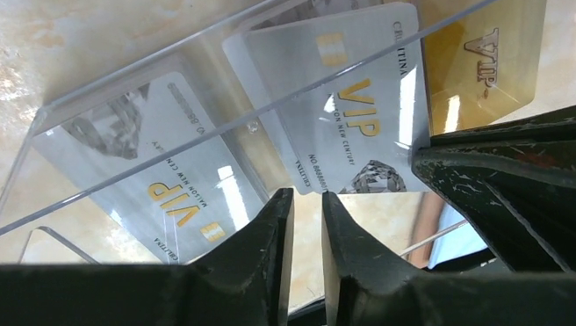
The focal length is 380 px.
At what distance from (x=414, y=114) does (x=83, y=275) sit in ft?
0.384

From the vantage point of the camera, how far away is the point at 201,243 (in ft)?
0.580

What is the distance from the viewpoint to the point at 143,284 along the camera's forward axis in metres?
0.033

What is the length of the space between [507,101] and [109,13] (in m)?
0.166

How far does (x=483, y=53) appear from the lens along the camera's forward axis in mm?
147

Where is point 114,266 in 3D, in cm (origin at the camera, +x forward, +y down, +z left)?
(3.5, 0.9, 1.5)

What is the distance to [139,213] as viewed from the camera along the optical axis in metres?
0.155

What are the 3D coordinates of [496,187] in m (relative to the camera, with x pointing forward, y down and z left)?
(0.115, 0.008, -0.065)

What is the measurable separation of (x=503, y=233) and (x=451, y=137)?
0.037m

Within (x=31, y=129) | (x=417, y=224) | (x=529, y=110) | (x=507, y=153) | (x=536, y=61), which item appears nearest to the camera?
(x=507, y=153)

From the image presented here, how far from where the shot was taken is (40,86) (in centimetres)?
13.2

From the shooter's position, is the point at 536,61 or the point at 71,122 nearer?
the point at 71,122

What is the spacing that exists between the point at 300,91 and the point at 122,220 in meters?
0.089

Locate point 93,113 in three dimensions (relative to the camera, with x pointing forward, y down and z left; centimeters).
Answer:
(12.4, -1.6, 6.3)

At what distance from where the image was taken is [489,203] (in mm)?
122

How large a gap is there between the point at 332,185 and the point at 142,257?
106mm

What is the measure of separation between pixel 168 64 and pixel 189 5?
0.021 meters

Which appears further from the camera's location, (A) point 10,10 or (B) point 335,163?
(B) point 335,163

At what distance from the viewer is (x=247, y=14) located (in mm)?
135

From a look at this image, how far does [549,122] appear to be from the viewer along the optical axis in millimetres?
102

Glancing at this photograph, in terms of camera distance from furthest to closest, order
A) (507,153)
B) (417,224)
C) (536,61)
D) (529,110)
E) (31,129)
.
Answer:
(417,224)
(529,110)
(536,61)
(31,129)
(507,153)

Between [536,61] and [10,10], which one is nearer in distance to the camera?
[10,10]

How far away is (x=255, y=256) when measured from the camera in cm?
8.4
